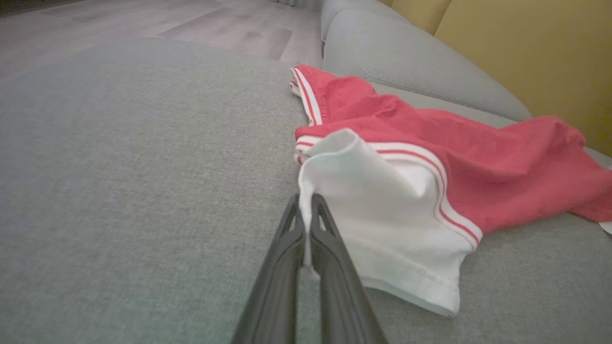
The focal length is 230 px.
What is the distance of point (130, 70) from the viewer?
0.254 metres

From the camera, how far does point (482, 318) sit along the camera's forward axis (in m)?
0.138

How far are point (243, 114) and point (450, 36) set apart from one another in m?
1.438

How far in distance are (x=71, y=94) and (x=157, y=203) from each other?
0.167 metres

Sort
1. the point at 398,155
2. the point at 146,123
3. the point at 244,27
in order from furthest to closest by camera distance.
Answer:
the point at 244,27 → the point at 146,123 → the point at 398,155

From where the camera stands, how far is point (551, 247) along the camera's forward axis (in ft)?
0.604

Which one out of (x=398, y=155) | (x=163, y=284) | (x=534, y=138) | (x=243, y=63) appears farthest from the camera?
(x=243, y=63)

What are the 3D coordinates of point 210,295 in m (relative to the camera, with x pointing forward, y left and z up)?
(0.119, 0.049, -0.059)

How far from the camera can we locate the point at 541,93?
654 millimetres

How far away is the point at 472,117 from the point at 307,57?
4.866ft

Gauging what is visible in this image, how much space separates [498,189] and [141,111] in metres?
0.323

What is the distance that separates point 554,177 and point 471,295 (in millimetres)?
183

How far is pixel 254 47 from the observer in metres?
1.524

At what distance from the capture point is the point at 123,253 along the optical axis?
0.403 feet

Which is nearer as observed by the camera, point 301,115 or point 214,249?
point 214,249

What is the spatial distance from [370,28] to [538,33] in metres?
0.541

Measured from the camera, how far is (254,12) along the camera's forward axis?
2.275 m

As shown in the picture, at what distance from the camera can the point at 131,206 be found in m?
0.140

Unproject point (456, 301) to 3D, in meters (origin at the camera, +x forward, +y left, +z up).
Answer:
(0.130, -0.086, -0.069)

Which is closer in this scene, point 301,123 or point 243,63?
point 301,123

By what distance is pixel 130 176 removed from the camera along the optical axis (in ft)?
0.503

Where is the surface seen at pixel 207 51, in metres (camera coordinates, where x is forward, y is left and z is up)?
(0.339, 0.145, 0.192)
